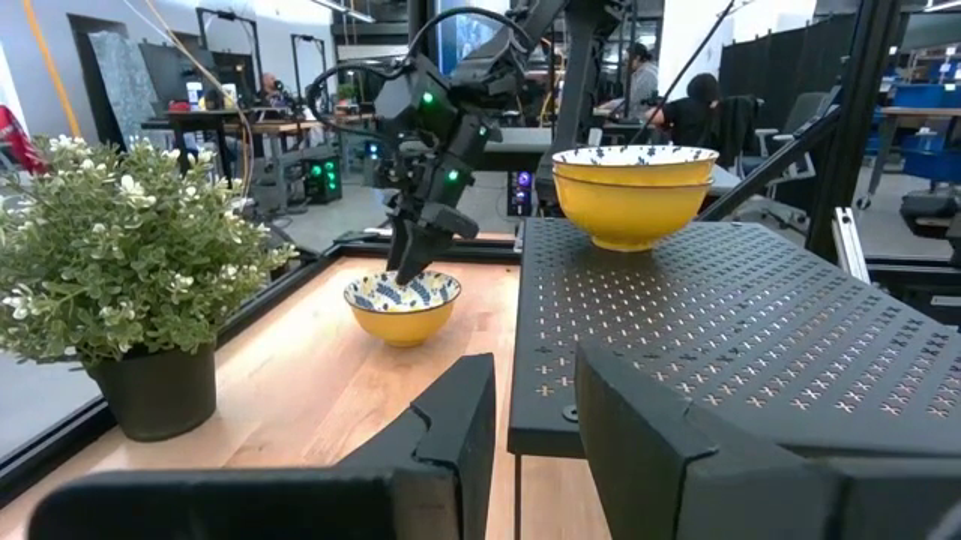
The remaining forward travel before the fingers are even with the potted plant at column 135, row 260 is 18 centimetres.
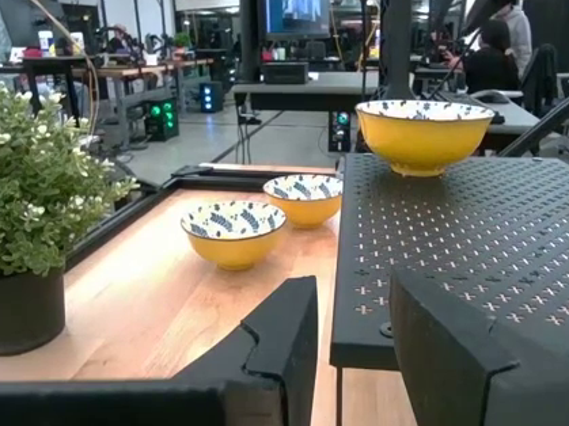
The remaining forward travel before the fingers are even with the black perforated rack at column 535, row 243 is 15 centimetres.
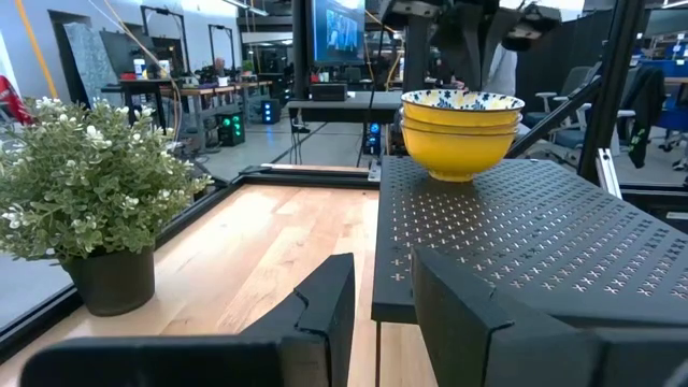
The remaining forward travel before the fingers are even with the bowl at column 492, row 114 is 22 centimetres.
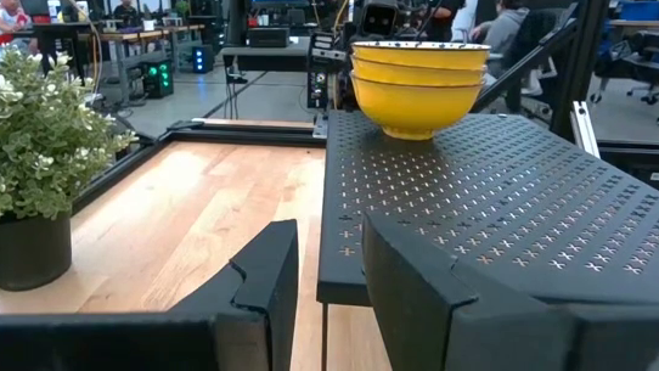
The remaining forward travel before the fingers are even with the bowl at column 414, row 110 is 22 centimetres.
